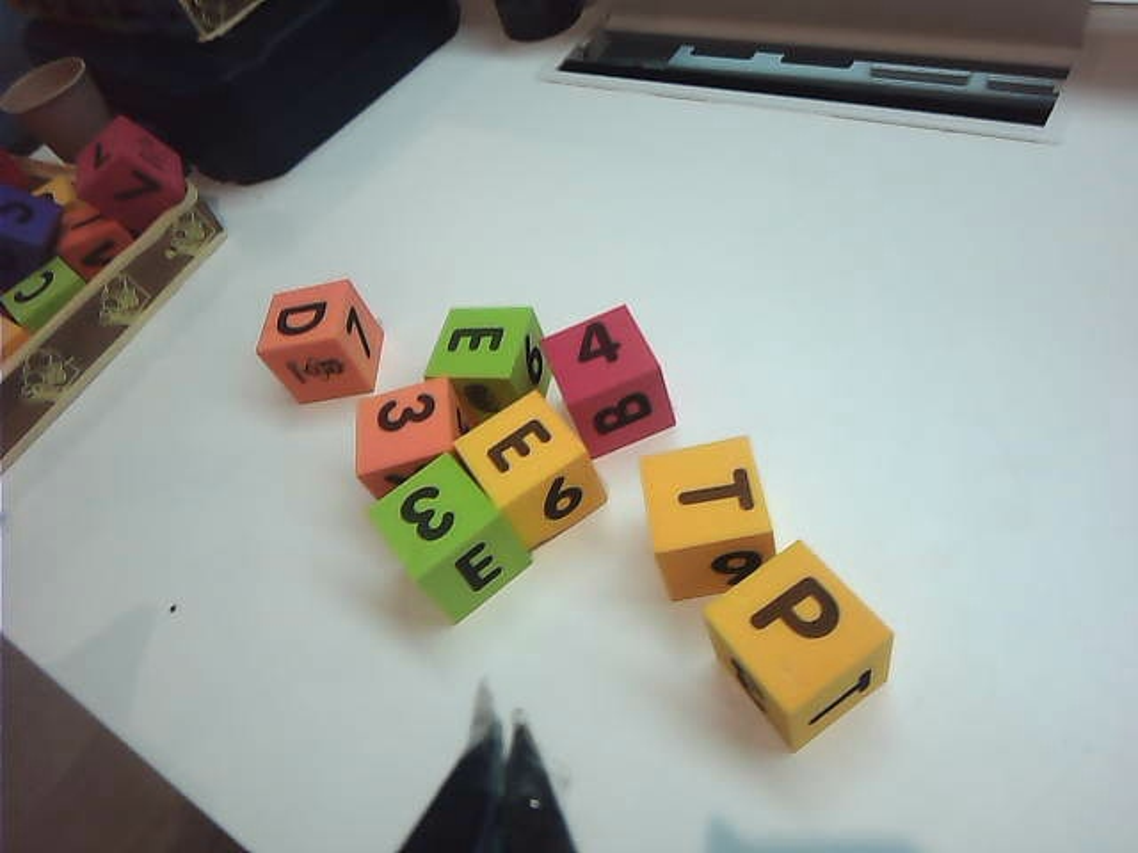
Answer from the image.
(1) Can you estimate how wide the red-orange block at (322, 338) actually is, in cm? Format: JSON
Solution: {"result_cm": 7.7}
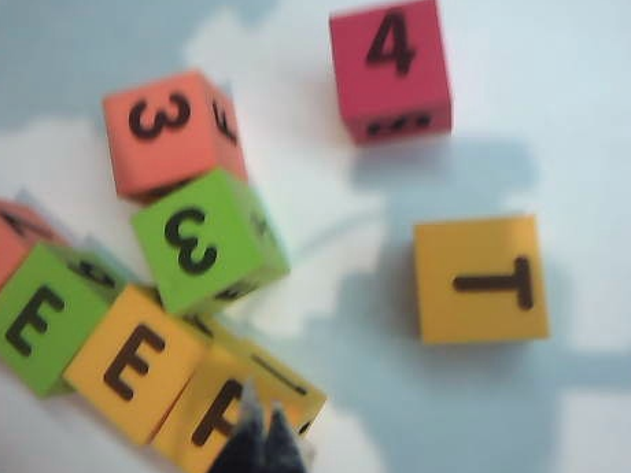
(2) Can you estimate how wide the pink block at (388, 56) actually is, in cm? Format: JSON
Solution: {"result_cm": 4.9}
